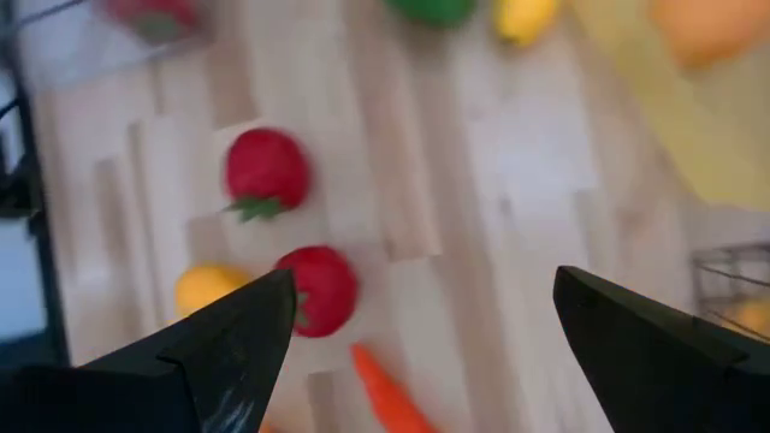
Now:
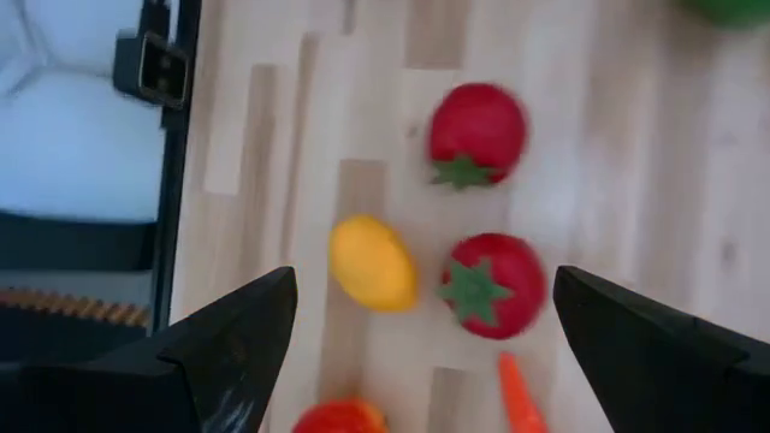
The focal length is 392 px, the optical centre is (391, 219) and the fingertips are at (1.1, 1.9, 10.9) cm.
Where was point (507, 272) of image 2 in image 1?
[304, 277]
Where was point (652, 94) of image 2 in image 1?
[410, 96]
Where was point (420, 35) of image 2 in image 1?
[219, 99]
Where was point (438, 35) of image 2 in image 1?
[234, 95]
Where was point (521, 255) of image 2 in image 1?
[316, 261]
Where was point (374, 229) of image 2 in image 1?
[205, 273]
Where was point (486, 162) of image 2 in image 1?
[268, 193]
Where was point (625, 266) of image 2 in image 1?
[433, 244]
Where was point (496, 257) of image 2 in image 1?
[295, 268]
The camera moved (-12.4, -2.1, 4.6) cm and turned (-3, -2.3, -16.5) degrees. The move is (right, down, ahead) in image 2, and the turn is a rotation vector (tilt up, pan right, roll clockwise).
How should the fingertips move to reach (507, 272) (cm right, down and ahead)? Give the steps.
Same point in image 1: (304, 277)
Lens distortion: small
With the camera's turn undone = (304, 277) rotated by (3, 2.3, 16.5) degrees = (311, 232)
Shift in x = 311 - 507 = -196 px
Pixels from centre = 311 - 391 = -80 px
Depth = (focal length × move right - pixels from centre × move ahead) / shift = (392 × (-12.4) - (-80) × 4.6) / (-196) = (-4860.8 - (-368)) / (-196) = -4492.8 / (-196) = 22.9 cm
Right of the camera = (x - centre x) × depth / focal length = (507 - 391) × 22.9 / 392 = 6.8 cm
Down from the camera = (y - centre y) × depth / focal length = (272 - 219) × 22.9 / 392 = 3.1 cm
Offset = (right, down, depth) - fingertips = (6.8, 3.1, 22.9) - (1.1, 1.9, 10.9) = (5.7, 1.2, 12.0) cm
Is that point where the fingertips would close? no
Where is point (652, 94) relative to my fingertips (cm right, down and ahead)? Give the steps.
Same point in image 1: (410, 96)
Lens distortion: small
With the camera's turn undone = (410, 96) rotated by (3, 2.3, 16.5) degrees = (464, 86)
Shift in x = 464 - 652 = -188 px
Pixels from centre = 464 - 391 = 73 px
Depth = (focal length × move right - pixels from centre × move ahead) / shift = (392 × (-12.4) - 73 × 4.6) / (-188) = (-4860.8 - 335.8) / (-188) = -5196.6 / (-188) = 27.6 cm
Right of the camera ≈ 18.6 cm
Down from the camera ≈ -9.0 cm
Offset = (right, down, depth) - fingertips = (18.6, -9.0, 27.6) - (1.1, 1.9, 10.9) = (17.5, -10.9, 16.7) cm
Is that point where the fingertips would close? no
